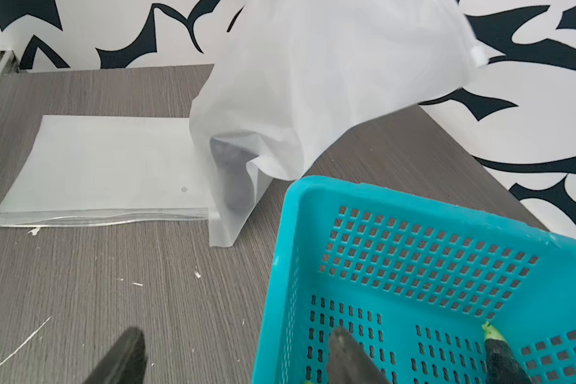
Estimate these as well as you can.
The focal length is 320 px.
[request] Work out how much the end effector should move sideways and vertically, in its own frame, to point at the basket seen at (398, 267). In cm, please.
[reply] It's 14.0cm to the right and 12.9cm down in the gripper's frame.
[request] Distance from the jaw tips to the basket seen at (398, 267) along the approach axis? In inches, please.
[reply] Approx. 6.4in.
